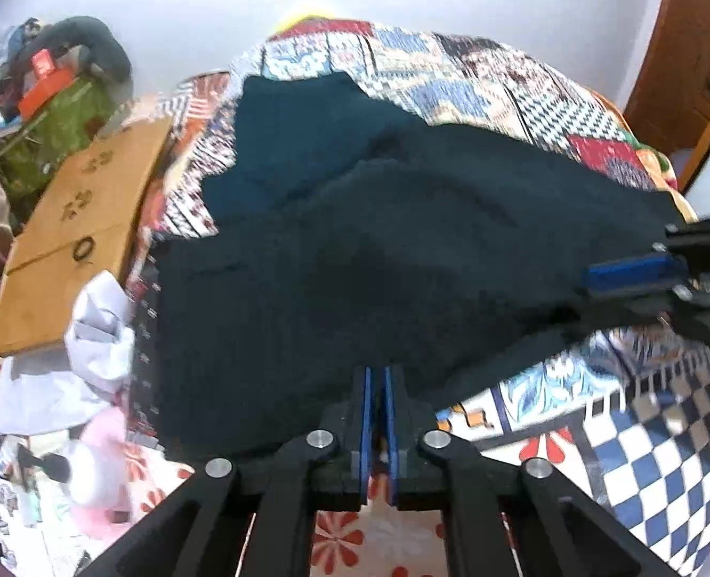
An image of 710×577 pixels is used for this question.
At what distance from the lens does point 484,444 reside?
0.12 m

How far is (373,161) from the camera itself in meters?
0.26

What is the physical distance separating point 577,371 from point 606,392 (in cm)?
1.9

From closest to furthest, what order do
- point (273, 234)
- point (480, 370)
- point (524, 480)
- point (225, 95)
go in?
point (524, 480), point (480, 370), point (273, 234), point (225, 95)

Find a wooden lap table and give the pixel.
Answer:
[78,226]

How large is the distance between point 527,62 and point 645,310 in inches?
26.62

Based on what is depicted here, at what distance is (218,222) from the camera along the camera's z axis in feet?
1.04

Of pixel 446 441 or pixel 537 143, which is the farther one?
pixel 537 143

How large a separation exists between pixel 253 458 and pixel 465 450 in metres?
0.14

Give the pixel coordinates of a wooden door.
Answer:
(696, 56)

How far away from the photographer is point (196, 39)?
985 millimetres

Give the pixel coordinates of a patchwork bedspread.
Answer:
(483,77)

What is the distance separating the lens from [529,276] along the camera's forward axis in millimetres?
159

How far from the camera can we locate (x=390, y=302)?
0.580ft

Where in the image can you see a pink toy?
[99,461]

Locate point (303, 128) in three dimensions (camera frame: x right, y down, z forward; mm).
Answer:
(-69, -205, 385)

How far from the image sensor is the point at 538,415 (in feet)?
0.39

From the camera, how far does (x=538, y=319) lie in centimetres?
14.4

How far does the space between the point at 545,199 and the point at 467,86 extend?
294 millimetres

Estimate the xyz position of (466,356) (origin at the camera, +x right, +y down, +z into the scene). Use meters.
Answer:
(0.052, 0.032, 0.146)

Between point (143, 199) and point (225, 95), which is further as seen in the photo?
point (225, 95)
